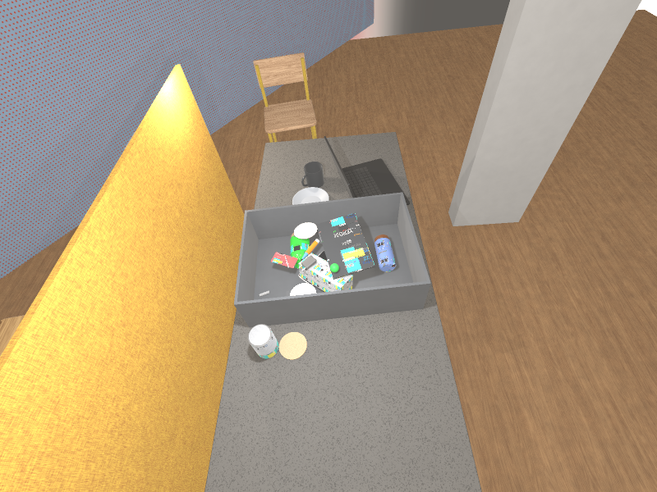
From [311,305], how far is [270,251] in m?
0.378

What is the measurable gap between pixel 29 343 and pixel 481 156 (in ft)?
7.147

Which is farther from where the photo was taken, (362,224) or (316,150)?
(316,150)

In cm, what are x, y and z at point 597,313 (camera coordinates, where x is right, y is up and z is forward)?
(164.9, -41.5, 200.7)

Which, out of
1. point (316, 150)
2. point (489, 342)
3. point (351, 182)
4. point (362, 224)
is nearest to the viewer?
point (362, 224)

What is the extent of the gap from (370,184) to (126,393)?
119.9cm

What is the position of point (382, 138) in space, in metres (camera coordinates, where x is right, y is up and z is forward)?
(0.283, 0.563, 1.721)

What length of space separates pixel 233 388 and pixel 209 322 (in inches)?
25.95

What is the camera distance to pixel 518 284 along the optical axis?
217.1 cm

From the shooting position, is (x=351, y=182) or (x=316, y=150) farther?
(x=316, y=150)

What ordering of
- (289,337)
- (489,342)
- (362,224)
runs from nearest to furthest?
(289,337)
(362,224)
(489,342)

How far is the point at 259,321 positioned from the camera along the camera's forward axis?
3.602ft

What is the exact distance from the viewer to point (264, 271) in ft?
4.163

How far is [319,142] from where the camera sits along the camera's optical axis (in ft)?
5.750

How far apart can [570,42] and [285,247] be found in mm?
1600

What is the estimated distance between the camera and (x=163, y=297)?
1.226m

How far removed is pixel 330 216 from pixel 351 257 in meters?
0.240

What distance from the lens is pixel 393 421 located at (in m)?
0.919

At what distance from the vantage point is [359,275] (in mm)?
1217

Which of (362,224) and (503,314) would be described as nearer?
(362,224)

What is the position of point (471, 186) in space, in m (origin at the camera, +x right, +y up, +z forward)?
(0.960, 0.399, 2.193)

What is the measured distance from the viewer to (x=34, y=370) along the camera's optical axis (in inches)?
28.37

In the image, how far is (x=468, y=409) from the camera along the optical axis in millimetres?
1753
